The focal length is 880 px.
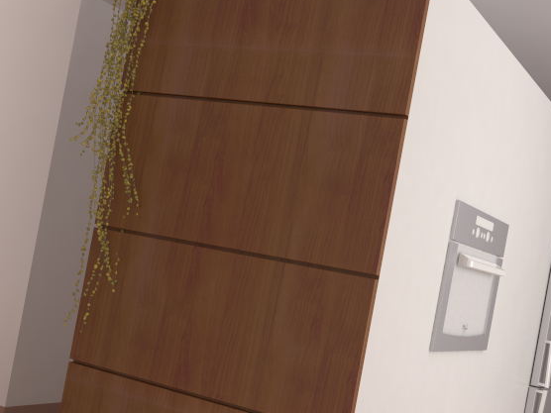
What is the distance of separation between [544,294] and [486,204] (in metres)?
1.19

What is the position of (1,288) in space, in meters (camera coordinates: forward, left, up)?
(5.05, 1.57, -0.47)

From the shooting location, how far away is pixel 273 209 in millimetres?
2301

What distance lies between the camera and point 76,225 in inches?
207

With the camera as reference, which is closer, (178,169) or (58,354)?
(178,169)

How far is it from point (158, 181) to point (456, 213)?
34.5 inches

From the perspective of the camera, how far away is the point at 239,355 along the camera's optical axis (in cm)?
229

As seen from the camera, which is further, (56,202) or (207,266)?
(56,202)

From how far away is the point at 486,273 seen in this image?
2966 mm

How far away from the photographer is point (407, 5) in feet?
7.22

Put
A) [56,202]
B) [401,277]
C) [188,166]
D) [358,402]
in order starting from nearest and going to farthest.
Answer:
1. [358,402]
2. [401,277]
3. [188,166]
4. [56,202]

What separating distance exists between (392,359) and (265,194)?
553mm

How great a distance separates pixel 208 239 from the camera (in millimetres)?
2382

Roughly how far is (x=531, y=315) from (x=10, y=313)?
290 centimetres

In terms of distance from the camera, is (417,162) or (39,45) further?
(39,45)

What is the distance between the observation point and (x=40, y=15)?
519 centimetres

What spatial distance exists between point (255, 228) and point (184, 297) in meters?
0.28

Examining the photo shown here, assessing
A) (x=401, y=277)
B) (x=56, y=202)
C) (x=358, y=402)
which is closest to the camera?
(x=358, y=402)

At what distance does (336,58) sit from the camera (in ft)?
7.46

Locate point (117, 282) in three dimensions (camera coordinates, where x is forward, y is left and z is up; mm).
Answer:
(2509, 452, -218)

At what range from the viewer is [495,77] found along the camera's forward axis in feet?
9.11

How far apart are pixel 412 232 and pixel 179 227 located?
0.64 meters

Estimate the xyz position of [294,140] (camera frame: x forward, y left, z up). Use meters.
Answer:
(2.30, -0.05, 0.17)
